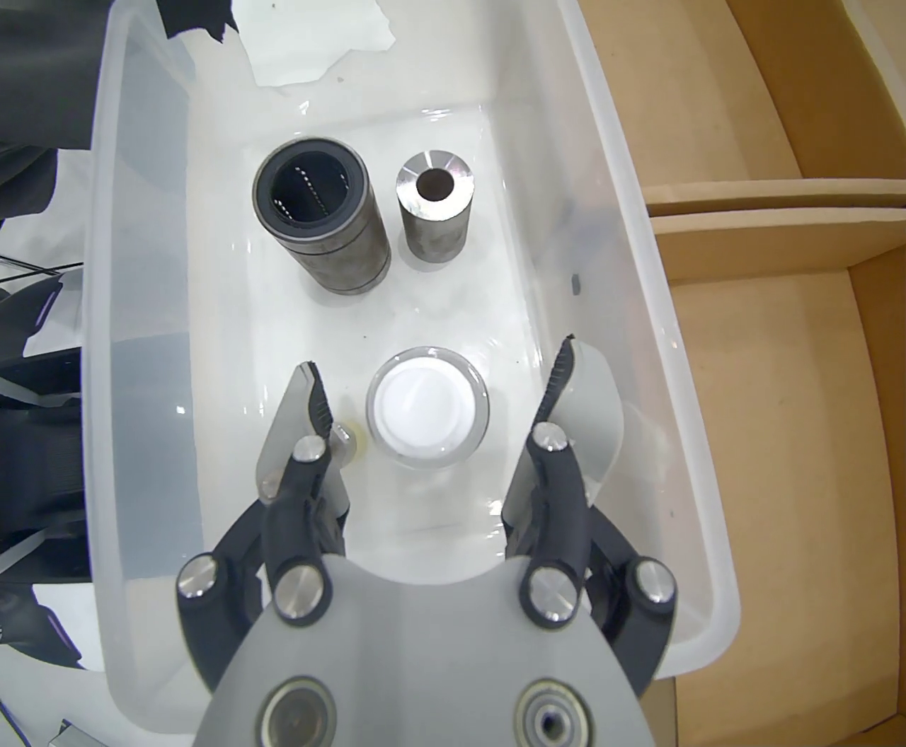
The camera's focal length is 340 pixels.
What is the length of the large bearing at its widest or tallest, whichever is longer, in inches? About 3.0in, I think.
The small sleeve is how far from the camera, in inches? Maybe 6.3in.
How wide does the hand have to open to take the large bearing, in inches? About 1.8in, judging by the image.
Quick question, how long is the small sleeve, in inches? around 2.4in
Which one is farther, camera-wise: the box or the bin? That's the box.
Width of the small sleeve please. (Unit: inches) About 1.4in, judging by the image.
